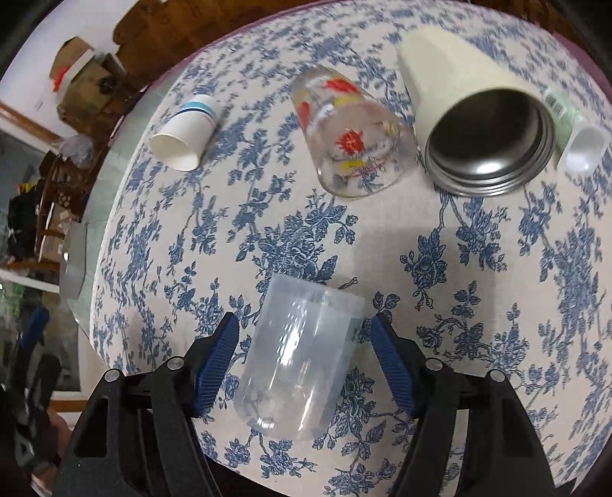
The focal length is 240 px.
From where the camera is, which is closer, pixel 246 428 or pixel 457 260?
pixel 457 260

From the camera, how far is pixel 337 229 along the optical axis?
162mm

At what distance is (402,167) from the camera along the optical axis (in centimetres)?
15.3

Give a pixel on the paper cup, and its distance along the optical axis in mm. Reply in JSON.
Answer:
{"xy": [187, 132], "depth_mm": 205}

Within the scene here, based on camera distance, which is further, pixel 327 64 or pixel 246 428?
pixel 327 64

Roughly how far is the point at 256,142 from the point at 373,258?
6.49 inches

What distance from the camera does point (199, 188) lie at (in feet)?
0.768

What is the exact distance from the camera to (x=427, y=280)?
0.132 metres

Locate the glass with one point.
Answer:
(352, 134)

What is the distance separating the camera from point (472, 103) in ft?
0.328

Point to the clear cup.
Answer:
(300, 358)

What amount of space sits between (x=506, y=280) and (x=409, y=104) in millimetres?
165

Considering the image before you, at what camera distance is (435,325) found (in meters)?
0.123

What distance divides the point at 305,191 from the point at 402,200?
74 mm

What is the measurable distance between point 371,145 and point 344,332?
136mm

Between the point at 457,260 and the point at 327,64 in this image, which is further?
the point at 327,64

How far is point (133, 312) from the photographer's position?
0.239 metres

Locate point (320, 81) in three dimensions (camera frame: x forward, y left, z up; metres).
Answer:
(0.132, -0.011, 0.125)

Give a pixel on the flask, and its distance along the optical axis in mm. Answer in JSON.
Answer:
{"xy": [478, 126], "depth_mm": 108}

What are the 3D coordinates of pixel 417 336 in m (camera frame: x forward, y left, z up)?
(0.126, -0.069, -0.048)

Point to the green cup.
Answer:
[574,130]

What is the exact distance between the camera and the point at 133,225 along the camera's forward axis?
28.5 centimetres
